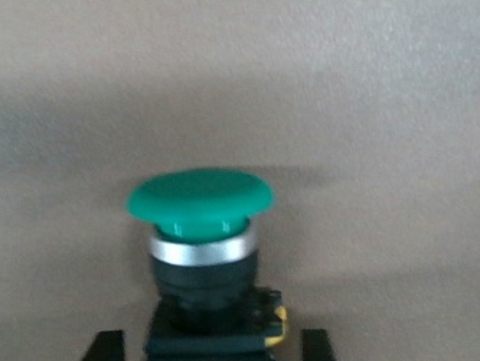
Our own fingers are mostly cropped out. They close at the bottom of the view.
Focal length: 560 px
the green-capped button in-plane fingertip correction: 0.001 metres to the left, then 0.050 metres up
